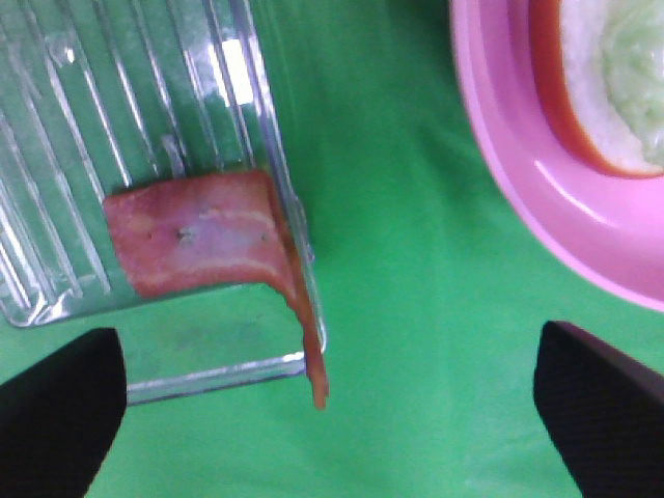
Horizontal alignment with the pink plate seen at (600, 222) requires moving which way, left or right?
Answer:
Right
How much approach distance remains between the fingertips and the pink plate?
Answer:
6.1 cm
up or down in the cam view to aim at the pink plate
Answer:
Up
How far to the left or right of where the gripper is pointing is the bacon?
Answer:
4.1 cm to the left
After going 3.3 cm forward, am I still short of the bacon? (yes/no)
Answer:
Yes
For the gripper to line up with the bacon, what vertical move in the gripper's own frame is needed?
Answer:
0.7 cm up
